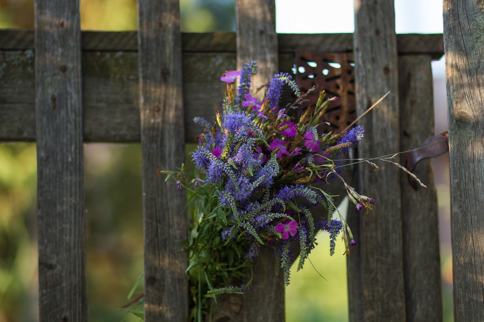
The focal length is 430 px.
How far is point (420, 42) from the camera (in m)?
0.832
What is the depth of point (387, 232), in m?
0.801
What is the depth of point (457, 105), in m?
0.655
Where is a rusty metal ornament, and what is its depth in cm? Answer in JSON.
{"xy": [331, 82], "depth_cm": 81.5}
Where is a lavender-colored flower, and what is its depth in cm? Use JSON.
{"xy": [246, 78], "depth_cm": 71.7}
